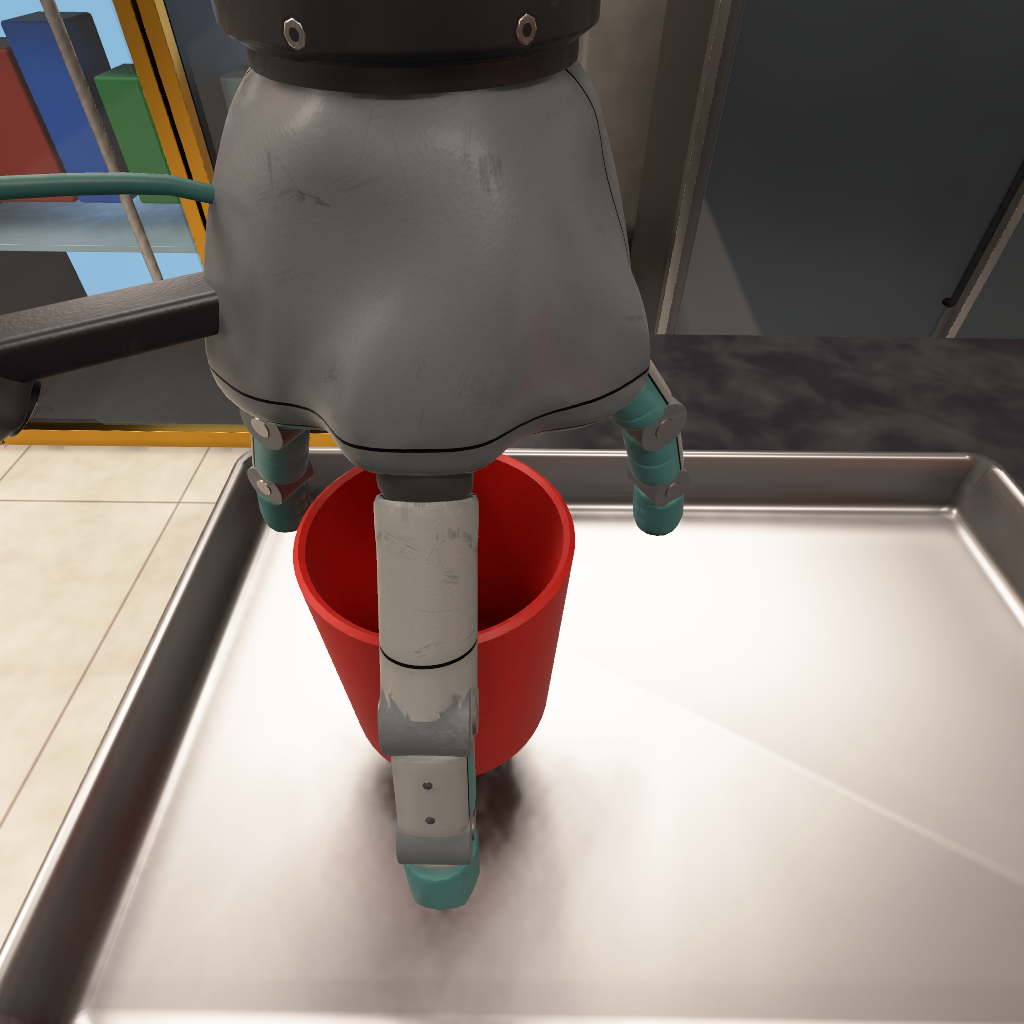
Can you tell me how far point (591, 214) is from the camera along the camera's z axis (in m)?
0.102

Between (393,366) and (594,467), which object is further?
(594,467)

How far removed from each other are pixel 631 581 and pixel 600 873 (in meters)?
0.153

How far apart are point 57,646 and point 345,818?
1526 millimetres

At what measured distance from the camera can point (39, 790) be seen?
1.206m

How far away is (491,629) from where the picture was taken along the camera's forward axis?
0.552 feet

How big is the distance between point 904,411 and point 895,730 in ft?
0.969

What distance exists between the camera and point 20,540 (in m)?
1.664

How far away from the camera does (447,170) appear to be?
0.089 metres

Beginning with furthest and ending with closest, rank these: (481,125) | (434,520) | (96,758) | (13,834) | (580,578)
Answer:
(13,834) → (580,578) → (96,758) → (434,520) → (481,125)

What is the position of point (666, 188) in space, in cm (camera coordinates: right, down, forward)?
(42.7, -89.5, 174.2)

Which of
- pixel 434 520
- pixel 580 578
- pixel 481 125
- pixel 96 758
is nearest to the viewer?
pixel 481 125

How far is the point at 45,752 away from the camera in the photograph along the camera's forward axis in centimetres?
125.9

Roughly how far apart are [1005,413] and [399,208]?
56.7 cm

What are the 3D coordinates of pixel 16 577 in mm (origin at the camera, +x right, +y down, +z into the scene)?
(-1240, 164, 1575)

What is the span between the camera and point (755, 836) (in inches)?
10.29

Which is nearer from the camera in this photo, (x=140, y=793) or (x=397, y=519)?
(x=397, y=519)

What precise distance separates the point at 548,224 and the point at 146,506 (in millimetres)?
1956

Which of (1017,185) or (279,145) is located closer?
(279,145)

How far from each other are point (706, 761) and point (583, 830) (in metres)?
0.065

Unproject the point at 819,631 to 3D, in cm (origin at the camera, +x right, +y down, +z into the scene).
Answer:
(16.3, 6.3, 33.4)

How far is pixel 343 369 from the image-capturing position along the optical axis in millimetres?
101

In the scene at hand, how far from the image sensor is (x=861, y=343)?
0.565 m
